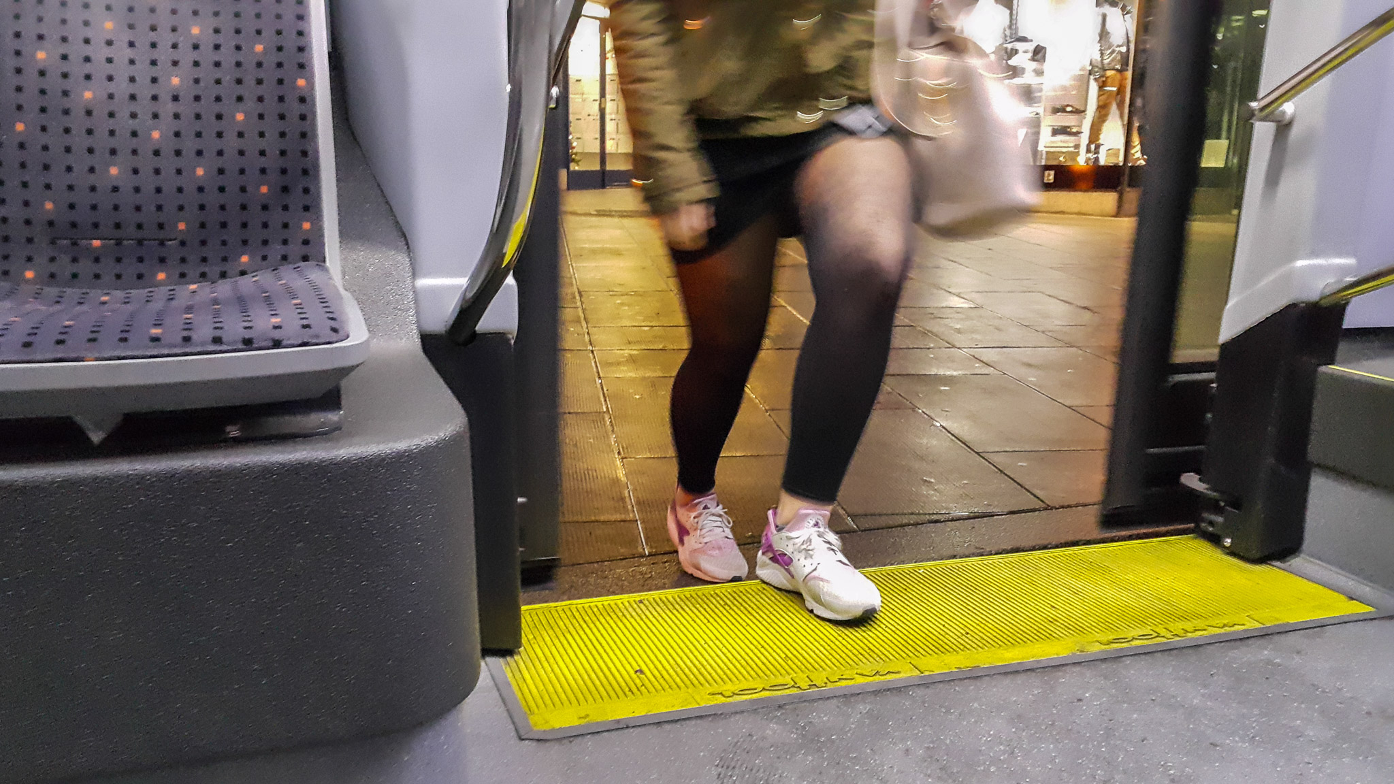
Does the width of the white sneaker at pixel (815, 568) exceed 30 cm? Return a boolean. False
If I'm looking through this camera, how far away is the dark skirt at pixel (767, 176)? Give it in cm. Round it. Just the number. 190
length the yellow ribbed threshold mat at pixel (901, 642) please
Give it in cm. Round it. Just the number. 131
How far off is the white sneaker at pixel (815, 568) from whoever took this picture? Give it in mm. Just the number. 1942
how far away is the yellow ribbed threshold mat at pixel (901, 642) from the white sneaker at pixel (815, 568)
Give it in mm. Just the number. 168
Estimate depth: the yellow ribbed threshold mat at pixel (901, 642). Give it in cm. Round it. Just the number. 188
